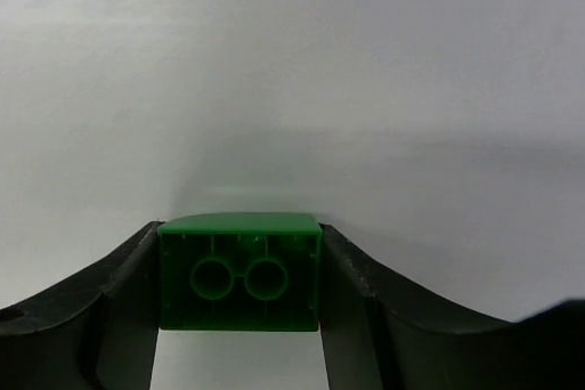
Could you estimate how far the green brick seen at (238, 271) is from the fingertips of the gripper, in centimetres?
2.4 centimetres from the fingertips.

